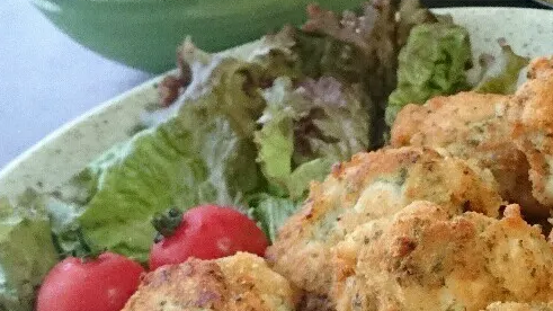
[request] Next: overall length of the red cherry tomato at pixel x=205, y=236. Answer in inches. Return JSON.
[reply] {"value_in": 1.2}
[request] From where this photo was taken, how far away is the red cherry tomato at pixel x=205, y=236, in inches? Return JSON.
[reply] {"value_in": 17.3}
